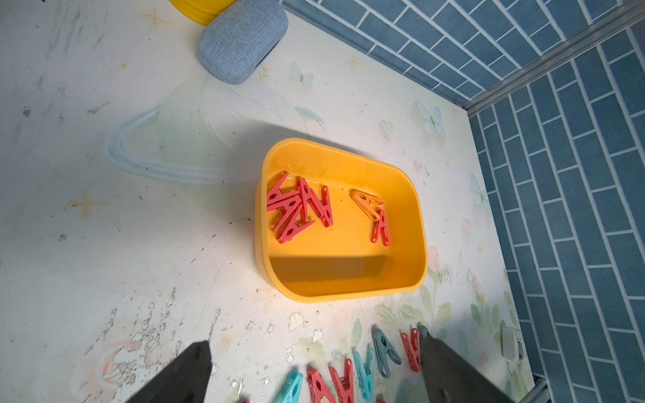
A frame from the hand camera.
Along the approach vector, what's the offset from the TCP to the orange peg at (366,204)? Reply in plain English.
About 26.4 cm along the axis.
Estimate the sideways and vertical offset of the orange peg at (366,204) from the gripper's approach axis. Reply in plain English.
Move 7.9 cm right and 6.2 cm down.
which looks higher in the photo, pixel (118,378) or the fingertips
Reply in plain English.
The fingertips are higher in the photo.
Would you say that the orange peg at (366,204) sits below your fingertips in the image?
No.
